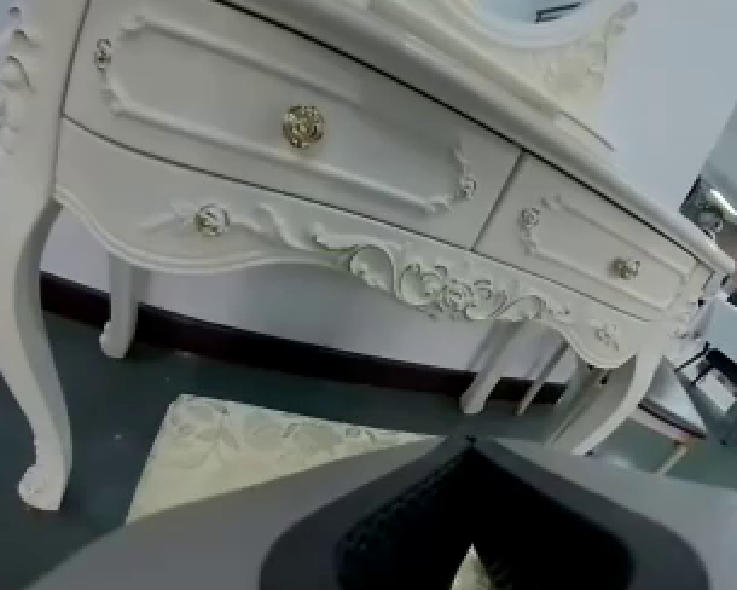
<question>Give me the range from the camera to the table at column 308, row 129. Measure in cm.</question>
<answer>around 25.5cm</answer>
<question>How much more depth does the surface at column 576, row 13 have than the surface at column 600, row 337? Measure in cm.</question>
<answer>around 8.8cm</answer>
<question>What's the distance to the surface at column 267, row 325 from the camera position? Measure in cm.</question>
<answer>around 89.4cm</answer>
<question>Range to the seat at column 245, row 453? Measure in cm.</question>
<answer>around 29.4cm</answer>
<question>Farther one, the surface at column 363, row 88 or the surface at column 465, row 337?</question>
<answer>the surface at column 465, row 337</answer>
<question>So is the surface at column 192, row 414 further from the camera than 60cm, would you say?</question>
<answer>no</answer>
